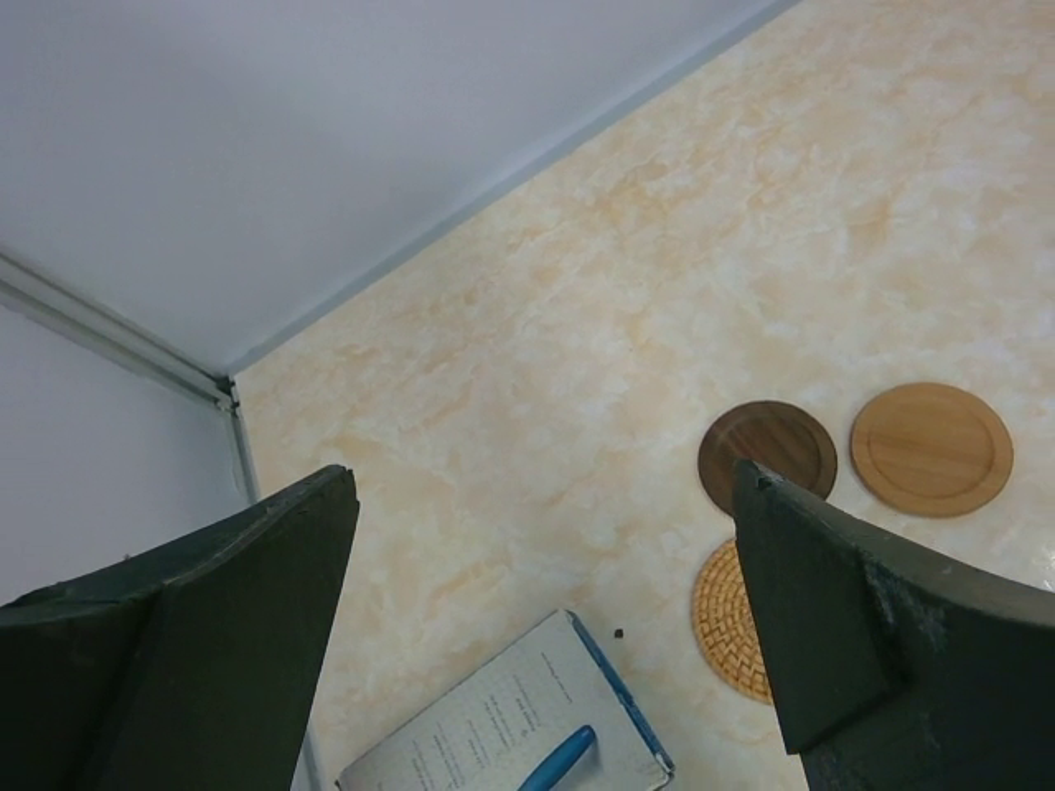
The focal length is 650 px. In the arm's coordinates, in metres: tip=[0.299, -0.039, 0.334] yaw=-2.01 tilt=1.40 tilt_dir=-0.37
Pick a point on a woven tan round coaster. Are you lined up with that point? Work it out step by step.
Woven tan round coaster: pixel (722, 625)
Spot straight below the gripper: (725, 657)
Gap right in the image ≈ 0.001 m
Gap up in the image ≈ 0.019 m
Image right, in the arm's axes = (cos(yaw), sin(yaw)) = (cos(-2.01), sin(-2.01)) = (-0.425, -0.905)
Image up, in the arm's axes = (-sin(yaw), cos(yaw)) = (0.905, -0.425)
Move = gap right × image right + gap up × image up = 0.001 × (-0.425, -0.905) + 0.019 × (0.905, -0.425) = (0.017, -0.009) m
Target = tip + move = (0.299, -0.039) + (0.017, -0.009) = (0.316, -0.048) m
Length of the move = √(0.017² + (-0.009)²) = 0.019 m
Lined up (within 0.02 m)? 0.019 < 0.02, so yes
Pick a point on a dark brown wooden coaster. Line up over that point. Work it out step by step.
Dark brown wooden coaster: pixel (775, 435)
Spot straight below the gripper: (725, 657)
Gap right in the image ≈ 0.052 m
Gap up in the image ≈ 0.141 m
Image right, in the arm's axes = (cos(yaw), sin(yaw)) = (cos(-2.01), sin(-2.01)) = (-0.425, -0.905)
Image up, in the arm's axes = (-sin(yaw), cos(yaw)) = (0.905, -0.425)
Move = gap right × image right + gap up × image up = 0.052 × (-0.425, -0.905) + 0.141 × (0.905, -0.425) = (0.106, -0.107) m
Target = tip + move = (0.299, -0.039) + (0.106, -0.107) = (0.405, -0.146) m
Length of the move = √(0.106² + (-0.107)²) = 0.151 m
Already lined up (within 0.02 m)? 0.151 ≥ 0.02, so no
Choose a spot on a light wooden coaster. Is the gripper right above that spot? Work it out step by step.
Light wooden coaster: pixel (932, 452)
Spot straight below the gripper: (725, 657)
Gap right in the image ≈ 0.143 m
Gap up in the image ≈ 0.116 m
Image right, in the arm's axes = (cos(yaw), sin(yaw)) = (cos(-2.01), sin(-2.01)) = (-0.425, -0.905)
Image up, in the arm's axes = (-sin(yaw), cos(yaw)) = (0.905, -0.425)
Move = gap right × image right + gap up × image up = 0.143 × (-0.425, -0.905) + 0.116 × (0.905, -0.425) = (0.044, -0.179) m
Target = tip + move = (0.299, -0.039) + (0.044, -0.179) = (0.343, -0.218) m
Length of the move = √(0.044² + (-0.179)²) = 0.184 m
Lined up (within 0.02 m)? 0.184 ≥ 0.02, so no
